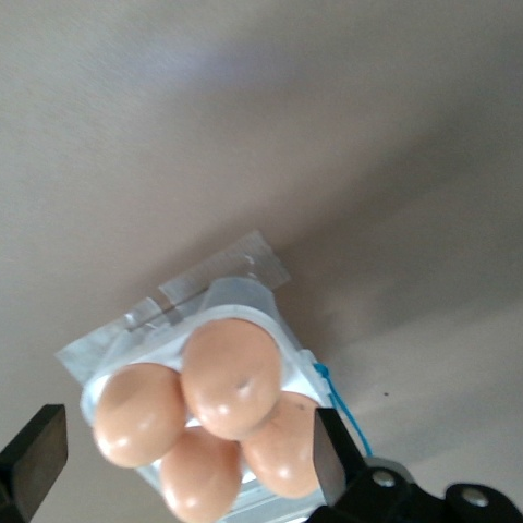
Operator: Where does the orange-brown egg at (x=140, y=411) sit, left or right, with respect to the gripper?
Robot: left
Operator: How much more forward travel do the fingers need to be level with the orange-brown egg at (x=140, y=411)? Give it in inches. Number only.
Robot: 0.3
